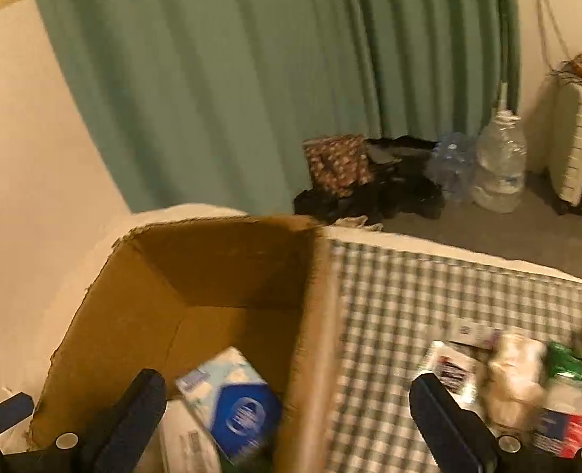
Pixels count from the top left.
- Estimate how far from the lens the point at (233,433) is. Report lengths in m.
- ~0.167 m
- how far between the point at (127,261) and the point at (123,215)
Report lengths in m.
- ~0.326 m
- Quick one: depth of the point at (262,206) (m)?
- ~1.068 m
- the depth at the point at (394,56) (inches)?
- ~60.9 in
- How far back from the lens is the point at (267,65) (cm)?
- ~99.8 cm
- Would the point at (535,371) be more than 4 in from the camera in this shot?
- yes
